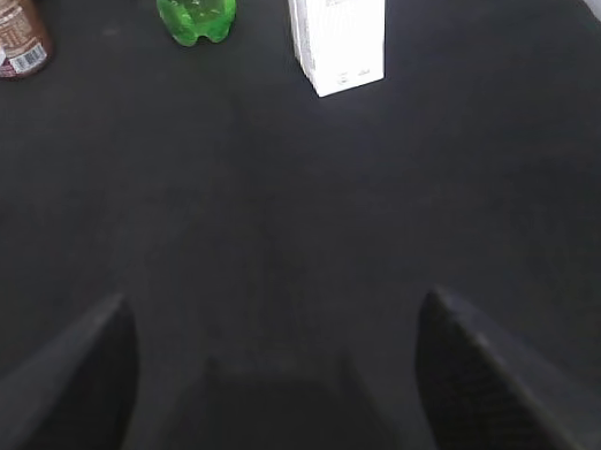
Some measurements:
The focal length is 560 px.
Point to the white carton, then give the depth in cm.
(336,25), 35 centimetres
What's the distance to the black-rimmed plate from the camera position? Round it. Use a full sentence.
I can't spot any black-rimmed plate.
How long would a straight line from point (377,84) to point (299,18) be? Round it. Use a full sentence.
The actual distance between point (377,84) and point (299,18) is close to 7 centimetres.
